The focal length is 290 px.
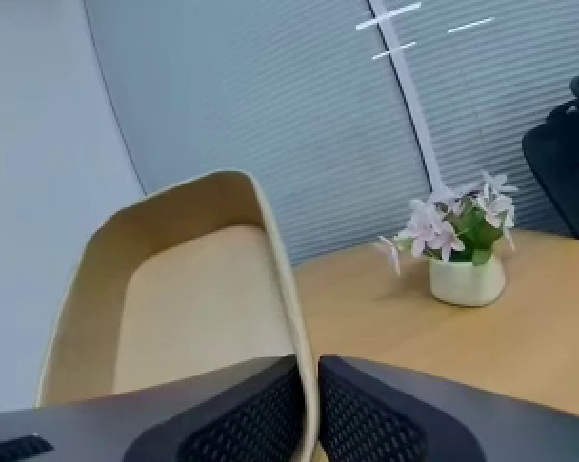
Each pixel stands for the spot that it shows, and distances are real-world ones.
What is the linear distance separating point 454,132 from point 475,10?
346 millimetres

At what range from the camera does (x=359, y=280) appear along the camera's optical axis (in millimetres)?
640

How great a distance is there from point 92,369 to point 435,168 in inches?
32.10

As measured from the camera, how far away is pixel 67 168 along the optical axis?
3.127ft

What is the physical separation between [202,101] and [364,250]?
70.7cm

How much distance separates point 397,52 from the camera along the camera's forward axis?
65.4cm

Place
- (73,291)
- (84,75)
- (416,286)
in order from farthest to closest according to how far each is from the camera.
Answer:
(84,75)
(416,286)
(73,291)

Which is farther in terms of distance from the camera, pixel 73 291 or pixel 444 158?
pixel 444 158

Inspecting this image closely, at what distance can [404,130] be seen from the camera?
2.398 ft

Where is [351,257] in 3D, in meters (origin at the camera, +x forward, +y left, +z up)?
(0.783, -0.170, -0.076)

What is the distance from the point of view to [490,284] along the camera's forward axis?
37.1cm

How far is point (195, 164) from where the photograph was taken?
98.4 centimetres

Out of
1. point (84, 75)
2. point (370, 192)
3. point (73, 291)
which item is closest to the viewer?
point (73, 291)

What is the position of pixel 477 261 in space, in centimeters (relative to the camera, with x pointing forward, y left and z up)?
(34.3, -25.4, -4.5)

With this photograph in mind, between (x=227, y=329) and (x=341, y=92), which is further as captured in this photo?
(x=341, y=92)

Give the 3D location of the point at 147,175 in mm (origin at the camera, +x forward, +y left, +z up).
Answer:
(1072, 560, 209)

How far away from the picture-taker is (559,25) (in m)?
0.46

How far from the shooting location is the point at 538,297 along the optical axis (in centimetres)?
33.2

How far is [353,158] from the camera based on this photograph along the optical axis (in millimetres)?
806

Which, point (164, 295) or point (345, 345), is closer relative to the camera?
point (164, 295)

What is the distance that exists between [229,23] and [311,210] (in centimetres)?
65.3

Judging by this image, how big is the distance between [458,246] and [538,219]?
1.938 ft

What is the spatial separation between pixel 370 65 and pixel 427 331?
686mm
